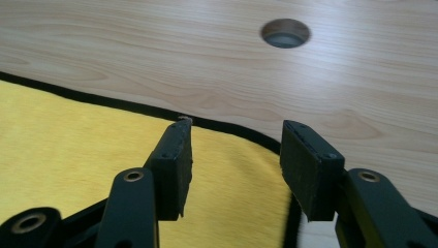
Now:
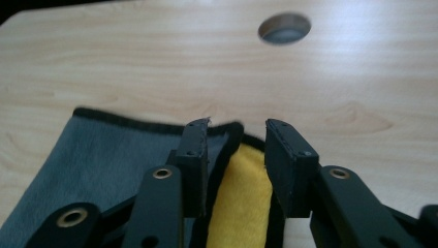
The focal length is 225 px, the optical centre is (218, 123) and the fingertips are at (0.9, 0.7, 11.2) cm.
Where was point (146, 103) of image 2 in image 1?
[138, 86]
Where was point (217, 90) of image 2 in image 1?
[217, 82]
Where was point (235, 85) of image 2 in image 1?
[235, 79]
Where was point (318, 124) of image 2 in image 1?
[316, 126]
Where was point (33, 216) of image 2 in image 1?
out of view
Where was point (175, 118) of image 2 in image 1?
[172, 104]
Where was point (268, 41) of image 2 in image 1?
[268, 43]
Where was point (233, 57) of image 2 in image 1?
[234, 52]
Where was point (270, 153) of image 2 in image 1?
[287, 154]
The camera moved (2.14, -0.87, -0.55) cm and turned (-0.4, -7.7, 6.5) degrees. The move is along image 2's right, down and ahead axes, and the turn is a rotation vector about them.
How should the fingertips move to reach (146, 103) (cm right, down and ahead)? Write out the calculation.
Same point in image 1: (138, 86)
Lens distortion: small
Without the rotation = (138, 86) rotated by (0.4, 7.7, -6.5) degrees = (167, 93)
Parallax in x = 167 - 146 = 21 px
Pixels from centre = 167 - 218 = -51 px
Depth = (focal length × move right - pixels from centre × move ahead) / parallax = (225 × 2.14 - (-51) × (-0.55)) / 21 = (481.5 - 28.05) / 21 = 453.45 / 21 = 21.6 cm
Right of the camera = (x - centre x) × depth / focal length = (146 - 218) × 21.6 / 225 = -6.9 cm
Down from the camera = (y - centre y) × depth / focal length = (103 - 123) × 21.6 / 225 = -1.9 cm
Offset = (right, down, depth) - fingertips = (-6.9, -1.9, 21.6) - (0.9, 0.7, 11.2) = (-7.8, -2.6, 10.4) cm
Would the fingertips close on that exact spot? no
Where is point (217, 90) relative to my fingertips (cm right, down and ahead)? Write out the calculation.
Same point in image 1: (217, 82)
Lens distortion: small
Without the rotation = (217, 82) rotated by (0.4, 7.7, -6.5) degrees = (243, 79)
Parallax in x = 243 - 217 = 26 px
Pixels from centre = 243 - 218 = 25 px
Depth = (focal length × move right - pixels from centre × move ahead) / parallax = (225 × 2.14 - 25 × (-0.55)) / 26 = (481.5 - (-13.75)) / 26 = 495.25 / 26 = 19.0 cm
Right of the camera = (x - centre x) × depth / focal length = (217 - 218) × 19.0 / 225 = -0.1 cm
Down from the camera = (y - centre y) × depth / focal length = (90 - 123) × 19.0 / 225 = -2.8 cm
Offset = (right, down, depth) - fingertips = (-0.1, -2.8, 19.0) - (0.9, 0.7, 11.2) = (-1.0, -3.5, 7.8) cm
Would the fingertips close on that exact spot? no
